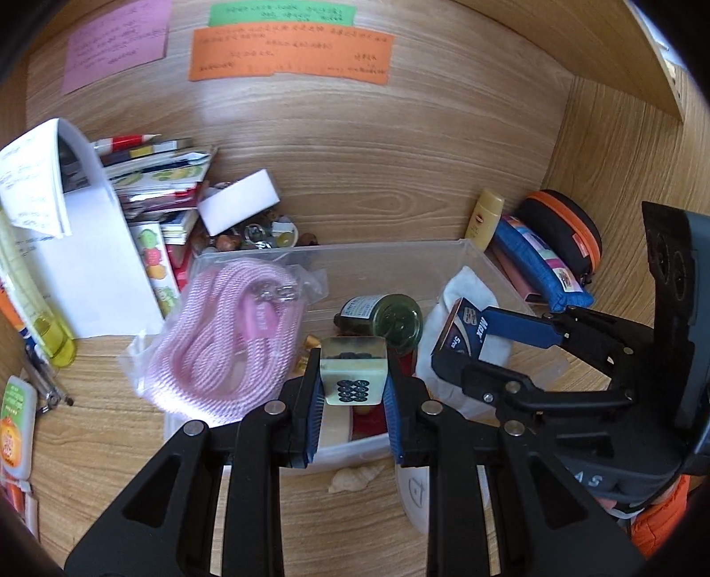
Q: Camera-to-seashell seen at (355, 477) range, in inches? Answer in a sentence.
A: It's roughly 5.9 inches from the lens.
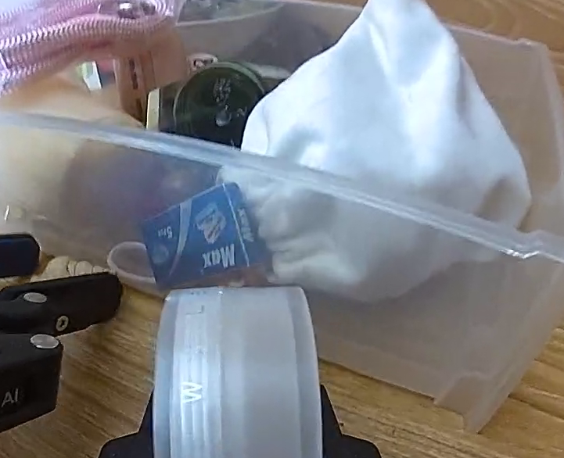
Q: Camera-to-frosted plastic jar seen at (239, 420) range, in inches? Answer in a sentence.
A: It's roughly 3.2 inches from the lens.
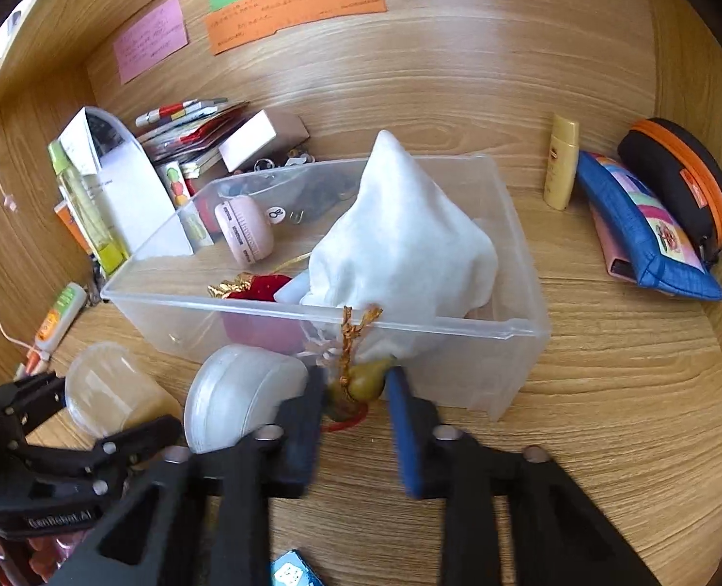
Q: Camera-to-yellow tube seen at (561, 162) range, in inches? Answer in a sentence.
A: It's roughly 8.8 inches from the lens.
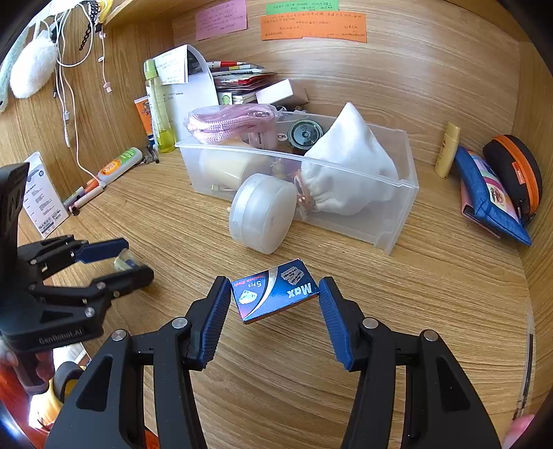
Q: Camera-to-point at (175, 173) range, in inches? Answer in a sentence.
A: It's roughly 12.6 inches from the lens.
